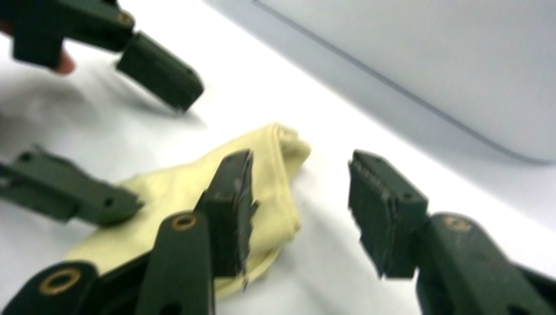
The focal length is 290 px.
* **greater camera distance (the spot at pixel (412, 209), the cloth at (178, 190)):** The cloth at (178, 190).
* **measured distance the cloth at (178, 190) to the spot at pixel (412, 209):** 71 millimeters.
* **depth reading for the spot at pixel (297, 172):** 142 millimeters.
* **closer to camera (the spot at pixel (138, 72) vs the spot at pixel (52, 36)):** The spot at pixel (52, 36).
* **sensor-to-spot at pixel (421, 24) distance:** 131 millimeters.
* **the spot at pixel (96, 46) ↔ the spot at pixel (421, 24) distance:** 151 millimeters.
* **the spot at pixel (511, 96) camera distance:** 123 millimeters.
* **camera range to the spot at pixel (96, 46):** 130 millimeters.
